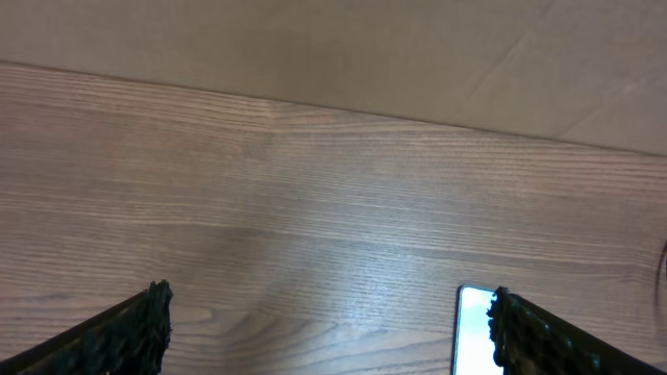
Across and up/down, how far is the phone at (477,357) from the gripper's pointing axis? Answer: Right by 15.3 cm and down by 24.8 cm.
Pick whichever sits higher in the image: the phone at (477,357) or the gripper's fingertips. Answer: The gripper's fingertips.
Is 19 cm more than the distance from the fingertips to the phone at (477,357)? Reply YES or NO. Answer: NO.
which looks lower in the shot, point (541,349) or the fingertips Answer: Point (541,349).
